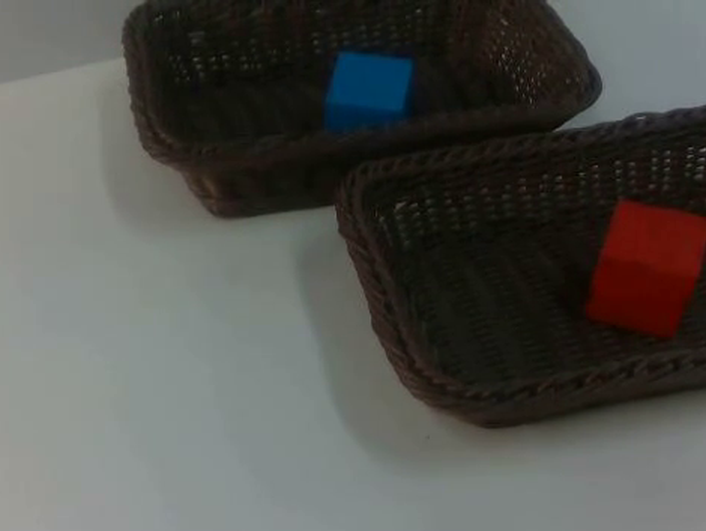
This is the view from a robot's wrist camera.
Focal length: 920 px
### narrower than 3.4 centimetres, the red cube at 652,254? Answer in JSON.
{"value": false}

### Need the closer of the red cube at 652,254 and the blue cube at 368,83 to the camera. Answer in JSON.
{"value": "red cube"}

